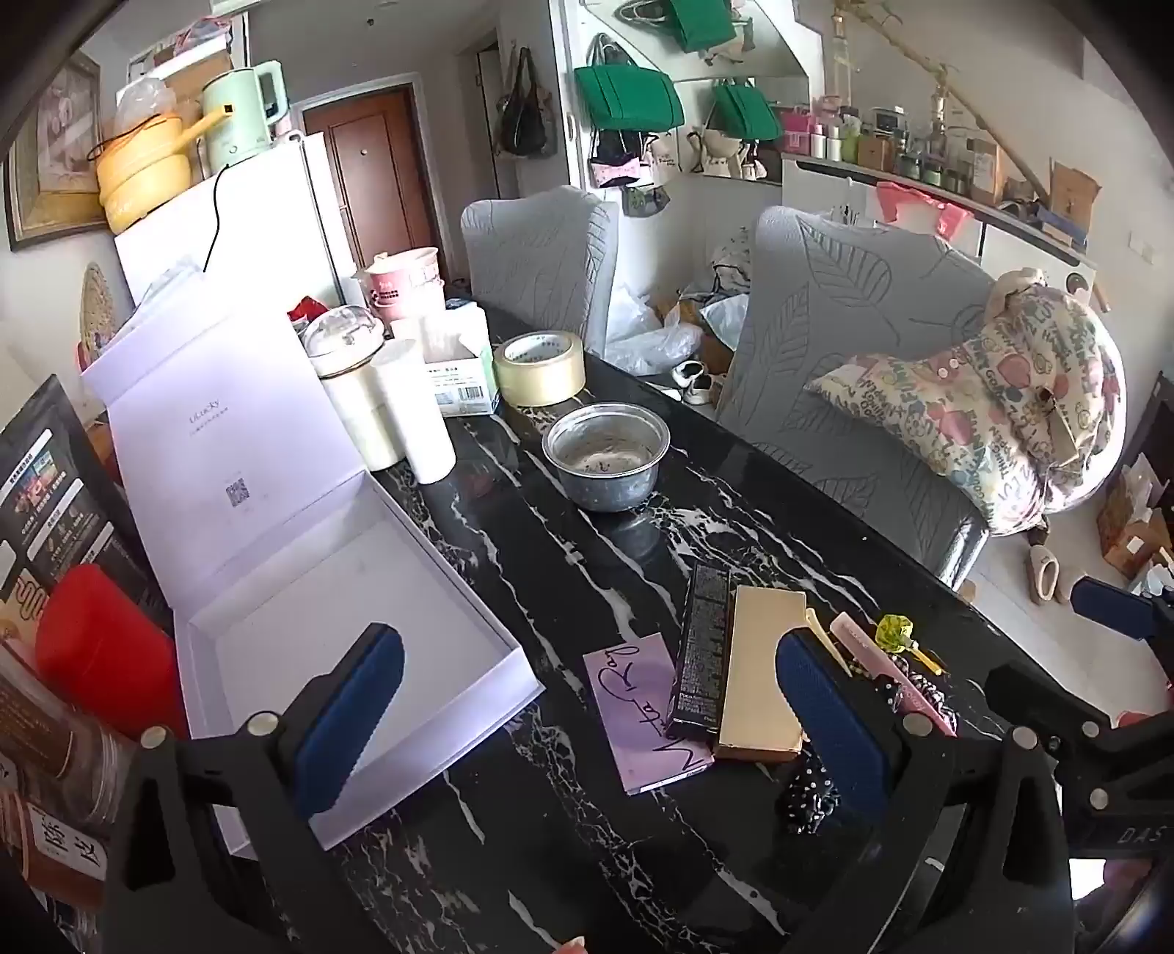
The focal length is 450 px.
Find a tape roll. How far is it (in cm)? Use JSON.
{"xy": [540, 369], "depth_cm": 46.7}
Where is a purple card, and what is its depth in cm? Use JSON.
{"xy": [629, 677], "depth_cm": 24.7}
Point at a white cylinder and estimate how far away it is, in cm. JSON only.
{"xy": [401, 376], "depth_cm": 34.2}
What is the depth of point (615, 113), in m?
1.260
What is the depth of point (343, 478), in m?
0.336
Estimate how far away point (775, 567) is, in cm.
31.0
